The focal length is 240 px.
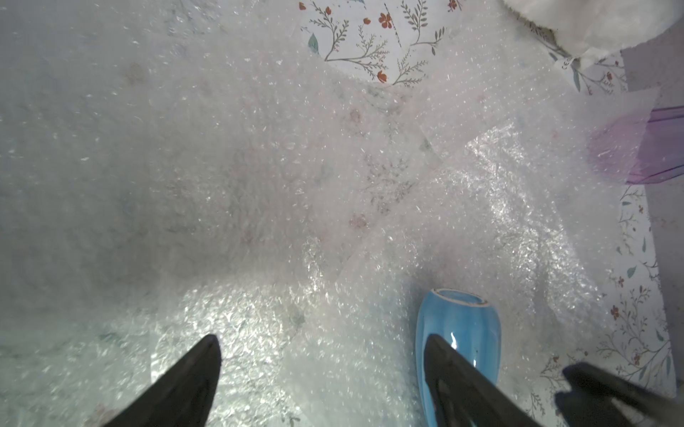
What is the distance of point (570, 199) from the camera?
0.313 m

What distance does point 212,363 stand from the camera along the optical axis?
8.7 centimetres

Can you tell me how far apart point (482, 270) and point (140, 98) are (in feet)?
1.093

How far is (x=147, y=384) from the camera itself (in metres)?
0.151

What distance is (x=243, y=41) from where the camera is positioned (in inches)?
7.63

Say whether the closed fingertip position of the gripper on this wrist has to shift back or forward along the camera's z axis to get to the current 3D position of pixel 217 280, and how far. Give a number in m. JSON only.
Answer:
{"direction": "forward", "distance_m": 0.075}

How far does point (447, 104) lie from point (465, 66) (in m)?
0.057

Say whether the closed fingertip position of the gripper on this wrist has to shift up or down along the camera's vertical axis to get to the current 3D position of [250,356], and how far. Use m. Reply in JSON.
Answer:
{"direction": "down", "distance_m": 0.047}

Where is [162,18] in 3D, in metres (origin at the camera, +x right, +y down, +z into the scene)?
(-0.119, -0.134, 0.176)

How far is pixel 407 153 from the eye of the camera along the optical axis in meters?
0.235

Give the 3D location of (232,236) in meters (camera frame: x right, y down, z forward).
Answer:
(-0.068, 0.017, 0.176)

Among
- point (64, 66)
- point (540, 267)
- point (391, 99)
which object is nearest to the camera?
point (64, 66)

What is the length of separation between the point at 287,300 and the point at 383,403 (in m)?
0.119

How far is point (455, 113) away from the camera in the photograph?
0.262 m

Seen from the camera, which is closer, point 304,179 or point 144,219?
point 144,219

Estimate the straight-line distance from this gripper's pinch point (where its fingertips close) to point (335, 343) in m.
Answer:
0.109

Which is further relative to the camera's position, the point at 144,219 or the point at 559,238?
the point at 559,238

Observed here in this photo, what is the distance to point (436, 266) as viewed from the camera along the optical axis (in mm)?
233

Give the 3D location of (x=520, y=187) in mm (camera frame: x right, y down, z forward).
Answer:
(233, -27, 284)

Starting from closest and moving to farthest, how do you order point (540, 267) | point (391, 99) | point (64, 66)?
point (64, 66)
point (391, 99)
point (540, 267)

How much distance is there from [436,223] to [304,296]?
0.478ft

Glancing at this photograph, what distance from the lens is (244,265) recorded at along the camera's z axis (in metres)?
0.177

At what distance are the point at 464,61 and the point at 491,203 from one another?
156 millimetres

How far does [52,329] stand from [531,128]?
0.480 meters

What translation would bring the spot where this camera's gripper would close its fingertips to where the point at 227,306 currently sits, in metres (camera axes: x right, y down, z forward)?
(-0.070, 0.013, 0.075)

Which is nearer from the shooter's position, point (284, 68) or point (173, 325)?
point (173, 325)

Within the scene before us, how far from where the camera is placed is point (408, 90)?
24.4cm
